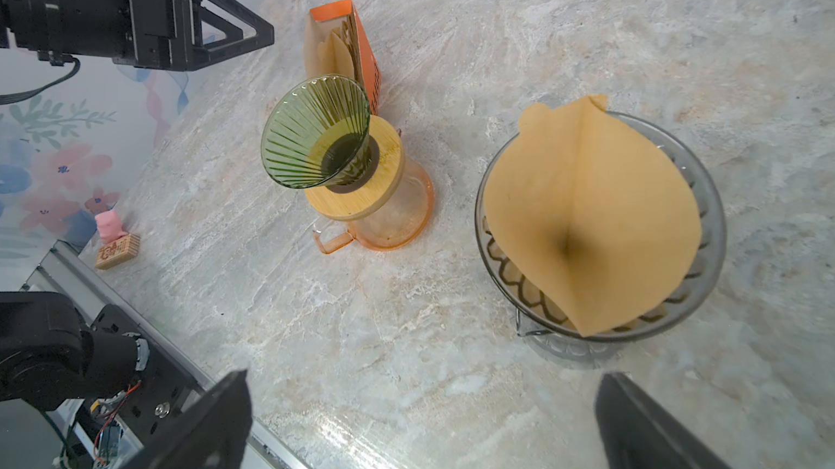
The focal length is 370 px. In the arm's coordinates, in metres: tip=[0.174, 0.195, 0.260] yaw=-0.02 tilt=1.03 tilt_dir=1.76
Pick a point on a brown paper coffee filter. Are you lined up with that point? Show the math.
Brown paper coffee filter: pixel (592, 219)
Going straight down, the gripper lands at: (519, 405)
Gap right in the image ≈ 0.067 m
Gap up in the image ≈ 0.087 m
Image right, in the arm's axes = (cos(yaw), sin(yaw)) = (cos(-0.02), sin(-0.02)) = (1.000, -0.020)
Image up, in the arm's axes = (-sin(yaw), cos(yaw)) = (0.020, 1.000)
Move = gap right × image right + gap up × image up = 0.067 × (1.000, -0.020) + 0.087 × (0.020, 1.000) = (0.069, 0.086) m
Goal = tip + move = (0.174, 0.195) + (0.069, 0.086) = (0.243, 0.281) m
Distance to move = √(0.069² + 0.086²) = 0.110 m
Lined up (within 0.02 m)? 0.110 ≥ 0.02, so no
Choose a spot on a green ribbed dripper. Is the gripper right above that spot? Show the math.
Green ribbed dripper: pixel (314, 140)
Going straight down, the gripper lands at: (519, 405)
Gap right in the image ≈ -0.139 m
Gap up in the image ≈ 0.189 m
Image right, in the arm's axes = (cos(yaw), sin(yaw)) = (cos(-0.02), sin(-0.02)) = (1.000, -0.020)
Image up, in the arm's axes = (-sin(yaw), cos(yaw)) = (0.020, 1.000)
Move = gap right × image right + gap up × image up = -0.139 × (1.000, -0.020) + 0.189 × (0.020, 1.000) = (-0.135, 0.192) m
Goal = tip + move = (0.174, 0.195) + (-0.135, 0.192) = (0.039, 0.387) m
Distance to move = √((-0.135)² + 0.192²) = 0.235 m
Lined up (within 0.02 m)? 0.235 ≥ 0.02, so no
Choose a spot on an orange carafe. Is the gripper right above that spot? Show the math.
Orange carafe: pixel (400, 214)
Going straight down, the gripper lands at: (519, 405)
Gap right in the image ≈ -0.100 m
Gap up in the image ≈ 0.165 m
Image right, in the arm's axes = (cos(yaw), sin(yaw)) = (cos(-0.02), sin(-0.02)) = (1.000, -0.020)
Image up, in the arm's axes = (-sin(yaw), cos(yaw)) = (0.020, 1.000)
Move = gap right × image right + gap up × image up = -0.100 × (1.000, -0.020) + 0.165 × (0.020, 1.000) = (-0.097, 0.167) m
Goal = tip + move = (0.174, 0.195) + (-0.097, 0.167) = (0.077, 0.362) m
Distance to move = √((-0.097)² + 0.167²) = 0.193 m
Lined up (within 0.02 m)? 0.193 ≥ 0.02, so no
